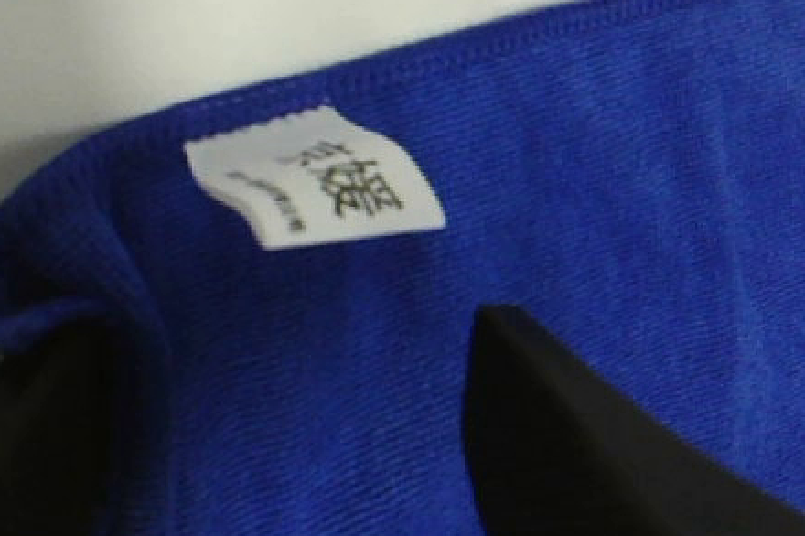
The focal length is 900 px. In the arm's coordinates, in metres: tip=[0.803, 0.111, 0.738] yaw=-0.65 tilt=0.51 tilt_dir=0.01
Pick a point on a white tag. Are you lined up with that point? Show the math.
White tag: at (313, 191)
Spot straight below the gripper: (238, 348)
Offset right in the picture ≈ 0.000 m
Offset up in the picture ≈ 0.026 m
Picture right, in the arm's axes = (cos(yaw), sin(yaw)) = (cos(-0.65), sin(-0.65)) = (0.796, -0.605)
Picture up, in the arm's axes = (-sin(yaw), cos(yaw)) = (0.605, 0.796)
Move = offset right × picture right + offset up × picture up = 0.000 × (0.796, -0.605) + 0.026 × (0.605, 0.796) = (0.016, 0.021) m
Target = tip + move = (0.803, 0.111) + (0.016, 0.021) = (0.819, 0.132) m
Distance to move = √(0.016² + 0.021²) = 0.026 m
Lined up (within 0.02 m)? 0.026 ≥ 0.02, so no
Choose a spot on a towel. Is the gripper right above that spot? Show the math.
Towel: at (575, 180)
Spot straight below the gripper: (238, 348)
Offset right in the picture ≈ 0.065 m
Offset up in the picture ≈ 0.023 m
Picture right, in the arm's axes = (cos(yaw), sin(yaw)) = (cos(-0.65), sin(-0.65)) = (0.796, -0.605)
Picture up, in the arm's axes = (-sin(yaw), cos(yaw)) = (0.605, 0.796)
Move = offset right × picture right + offset up × picture up = 0.065 × (0.796, -0.605) + 0.023 × (0.605, 0.796) = (0.066, -0.021) m
Target = tip + move = (0.803, 0.111) + (0.066, -0.021) = (0.869, 0.090) m
Distance to move = √(0.066² + (-0.021)²) = 0.069 m
Lined up (within 0.02 m)? 0.069 ≥ 0.02, so no
